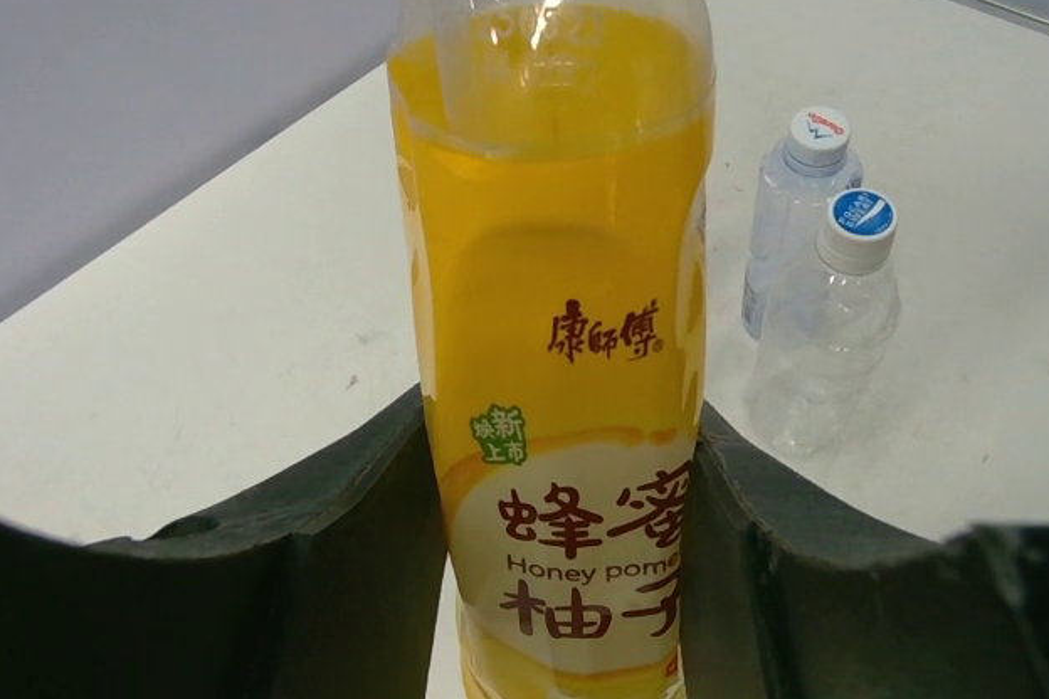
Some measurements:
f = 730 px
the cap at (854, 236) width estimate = 2.9 cm
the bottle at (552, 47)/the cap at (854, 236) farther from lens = The cap
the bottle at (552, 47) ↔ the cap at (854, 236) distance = 25.1 cm
